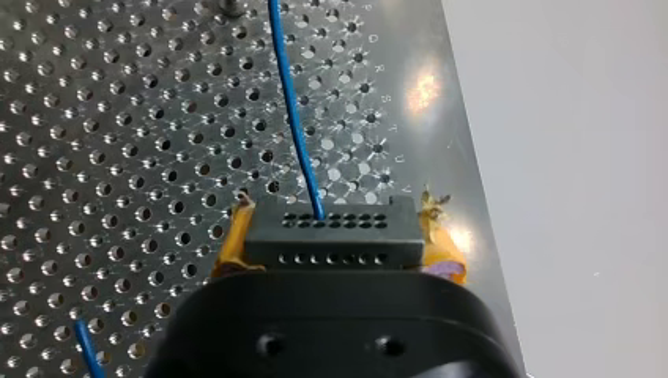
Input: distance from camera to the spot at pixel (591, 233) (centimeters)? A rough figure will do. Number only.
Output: 33
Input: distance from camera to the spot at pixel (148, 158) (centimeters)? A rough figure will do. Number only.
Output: 30
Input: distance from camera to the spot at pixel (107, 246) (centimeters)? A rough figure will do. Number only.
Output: 29
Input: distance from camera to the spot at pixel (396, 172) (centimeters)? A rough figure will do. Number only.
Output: 31
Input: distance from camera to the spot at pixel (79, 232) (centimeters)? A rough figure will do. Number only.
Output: 29
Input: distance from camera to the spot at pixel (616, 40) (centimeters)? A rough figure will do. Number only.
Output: 33
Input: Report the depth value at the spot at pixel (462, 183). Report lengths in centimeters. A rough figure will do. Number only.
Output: 31
